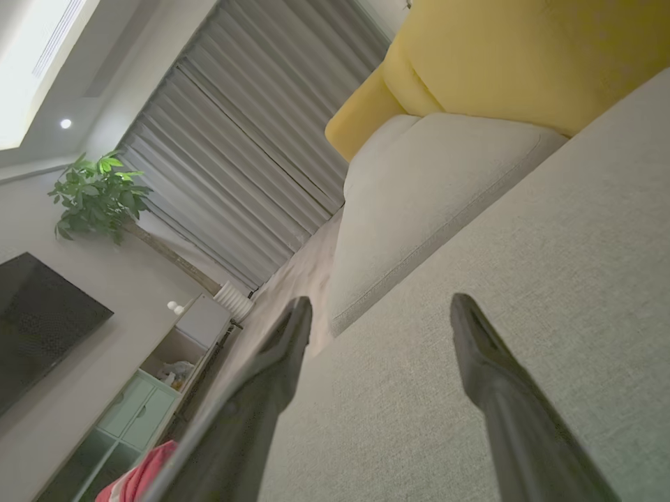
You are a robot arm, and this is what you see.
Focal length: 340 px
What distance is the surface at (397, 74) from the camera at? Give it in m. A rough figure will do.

About 1.73 m

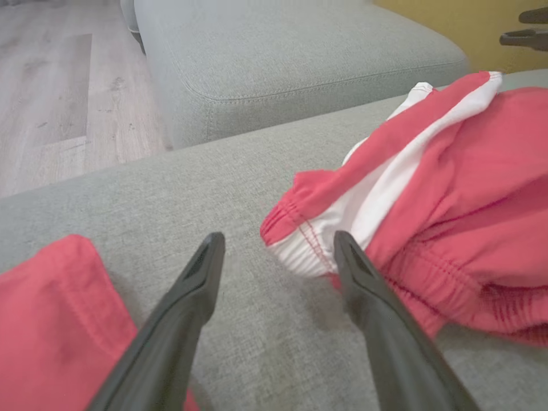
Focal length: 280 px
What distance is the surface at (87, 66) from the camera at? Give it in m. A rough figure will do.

About 1.29 m

